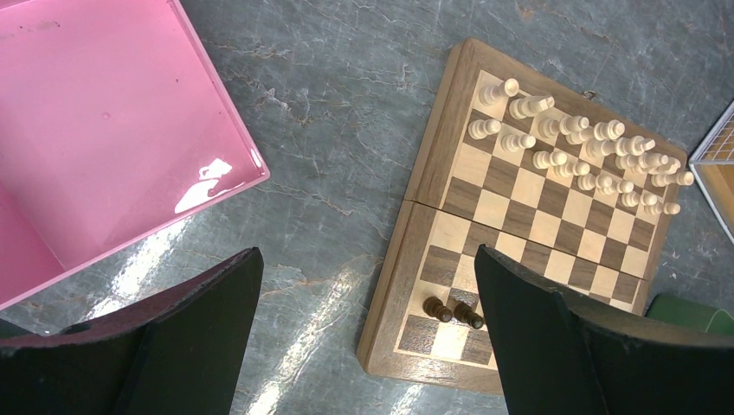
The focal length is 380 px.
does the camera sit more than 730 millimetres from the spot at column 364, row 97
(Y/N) N
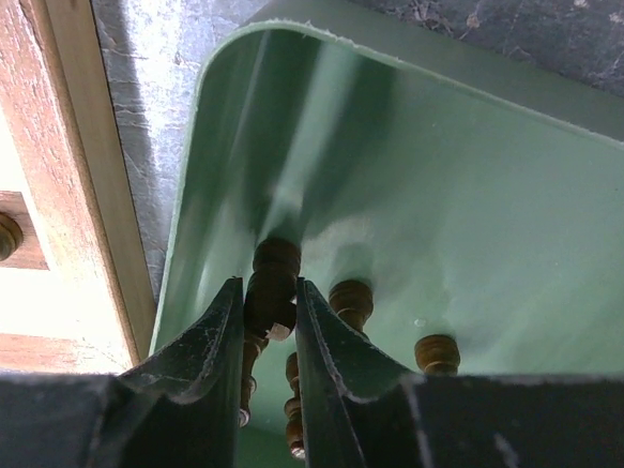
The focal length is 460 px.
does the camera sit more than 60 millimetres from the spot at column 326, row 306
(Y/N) Y
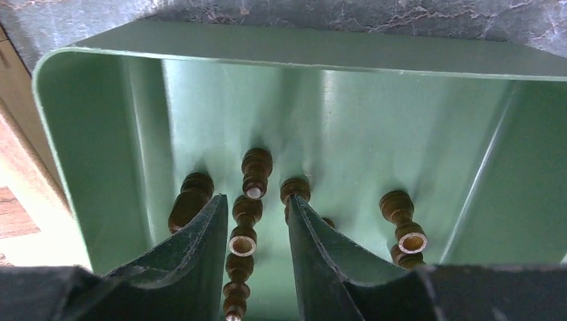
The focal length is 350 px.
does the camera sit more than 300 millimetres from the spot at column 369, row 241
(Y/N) N
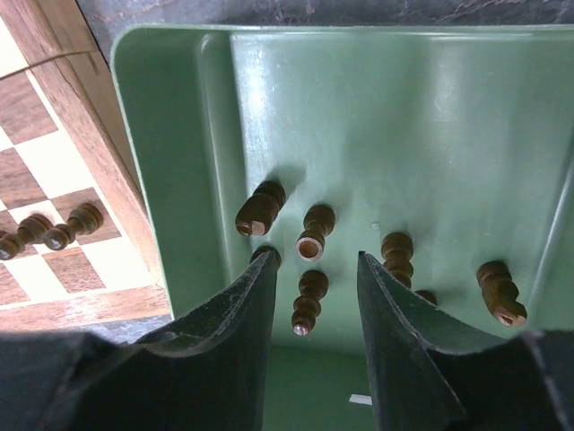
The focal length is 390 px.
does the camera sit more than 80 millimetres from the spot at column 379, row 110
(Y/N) Y
